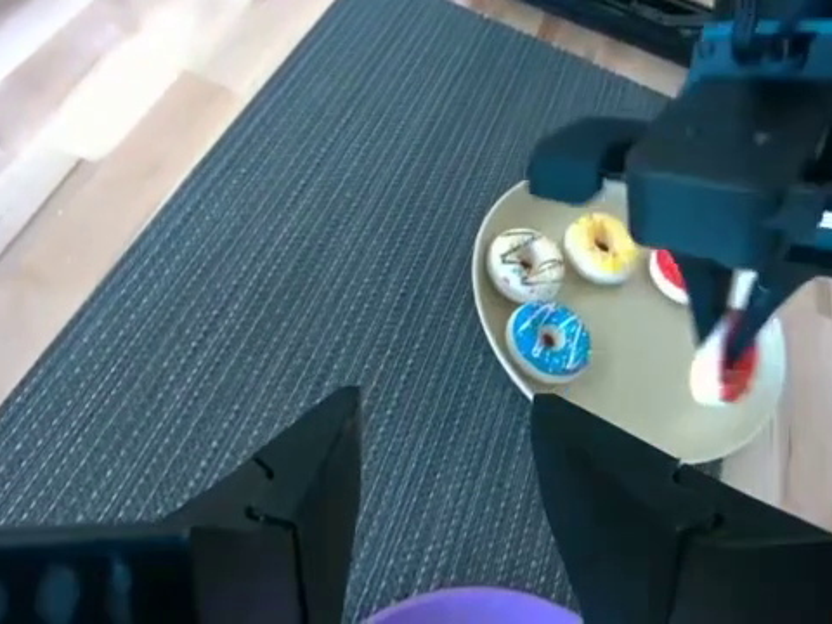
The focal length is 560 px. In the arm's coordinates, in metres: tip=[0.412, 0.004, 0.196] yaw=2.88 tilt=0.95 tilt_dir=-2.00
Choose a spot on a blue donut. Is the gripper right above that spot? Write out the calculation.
Blue donut: pixel (552, 338)
Spot straight below the gripper: (340, 571)
Gap right in the picture ≈ 0.111 m
Gap up in the picture ≈ 0.121 m
Picture right, in the arm's axes = (cos(yaw), sin(yaw)) = (cos(2.88), sin(2.88)) = (-0.966, 0.259)
Picture up, in the arm's axes = (-sin(yaw), cos(yaw)) = (-0.259, -0.966)
Move = gap right * picture right + gap up * picture up = 0.111 * (-0.966, 0.259) + 0.121 * (-0.259, -0.966) = (-0.139, -0.088) m
Target = tip + move = (0.412, 0.004) + (-0.139, -0.088) = (0.273, -0.084) m
Distance to move = sqrt((-0.139)^2 + (-0.088)^2) = 0.165 m
Lined up (within 0.02 m)? 0.165 >= 0.02, so no
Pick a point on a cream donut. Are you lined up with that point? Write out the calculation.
Cream donut: pixel (526, 262)
Spot straight below the gripper: (340, 571)
Gap right in the picture ≈ 0.099 m
Gap up in the picture ≈ 0.170 m
Picture right, in the arm's axes = (cos(yaw), sin(yaw)) = (cos(2.88), sin(2.88)) = (-0.966, 0.259)
Picture up, in the arm's axes = (-sin(yaw), cos(yaw)) = (-0.259, -0.966)
Move = gap right * picture right + gap up * picture up = 0.099 * (-0.966, 0.259) + 0.170 * (-0.259, -0.966) = (-0.140, -0.139) m
Target = tip + move = (0.412, 0.004) + (-0.140, -0.139) = (0.272, -0.135) m
Distance to move = sqrt((-0.140)^2 + (-0.139)^2) = 0.197 m
Lined up (within 0.02 m)? 0.197 >= 0.02, so no
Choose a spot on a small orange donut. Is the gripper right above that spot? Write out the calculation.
Small orange donut: pixel (600, 248)
Spot straight below the gripper: (340, 571)
Gap right in the picture ≈ 0.158 m
Gap up in the picture ≈ 0.196 m
Picture right, in the arm's axes = (cos(yaw), sin(yaw)) = (cos(2.88), sin(2.88)) = (-0.966, 0.259)
Picture up, in the arm's axes = (-sin(yaw), cos(yaw)) = (-0.259, -0.966)
Move = gap right * picture right + gap up * picture up = 0.158 * (-0.966, 0.259) + 0.196 * (-0.259, -0.966) = (-0.203, -0.148) m
Target = tip + move = (0.412, 0.004) + (-0.203, -0.148) = (0.209, -0.144) m
Distance to move = sqrt((-0.203)^2 + (-0.148)^2) = 0.251 m
Lined up (within 0.02 m)? 0.251 >= 0.02, so no
